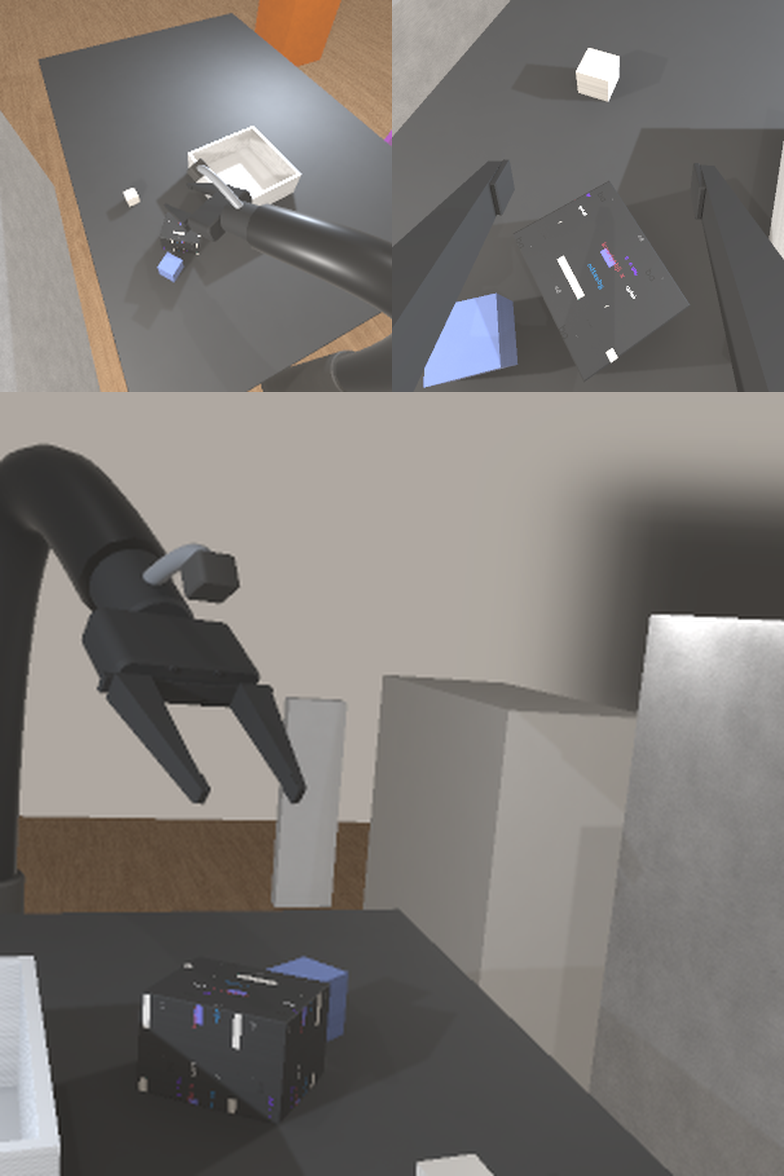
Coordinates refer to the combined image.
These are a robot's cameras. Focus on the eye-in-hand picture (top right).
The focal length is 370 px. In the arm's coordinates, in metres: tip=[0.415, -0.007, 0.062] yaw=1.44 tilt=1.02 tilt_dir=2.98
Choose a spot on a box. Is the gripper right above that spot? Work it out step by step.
Box: at (599, 277)
Going straight down, the gripper lands at: (605, 255)
Error right in the image ≈ -0.003 m
Error up in the image ≈ -0.014 m
Image right, in the arm's axes = (cos(yaw), sin(yaw)) = (cos(1.44), sin(1.44)) = (0.130, 0.991)
Image up, in the arm's axes = (-sin(yaw), cos(yaw)) = (-0.991, 0.130)
Move = error right × image right + error up × image up = -0.003 × (0.130, 0.991) + (-0.014) × (-0.991, 0.130) = (0.013, -0.005) m
New position = tip + move = (0.415, -0.007) + (0.013, -0.005) = (0.428, -0.012) m
Distance to move = √(0.013² + (-0.005)²) = 0.014 m
Lined up (within 0.02 m)? 0.014 < 0.02, so yes
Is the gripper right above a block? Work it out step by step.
Block: at (474, 341)
Going straight down, the gripper lands at: (605, 255)
Error right in the image ≈ -0.080 m
Error up in the image ≈ -0.052 m
Image right, in the arm's axes = (cos(yaw), sin(yaw)) = (cos(1.44), sin(1.44)) = (0.130, 0.991)
Image up, in the arm's axes = (-sin(yaw), cos(yaw)) = (-0.991, 0.130)
Move = error right × image right + error up × image up = -0.080 × (0.130, 0.991) + (-0.052) × (-0.991, 0.130) = (0.041, -0.086) m
New position = tip + move = (0.415, -0.007) + (0.041, -0.086) = (0.456, -0.093) m
Distance to move = √(0.041² + (-0.086)²) = 0.095 m
Lined up (within 0.02 m)? 0.095 ≥ 0.02, so no
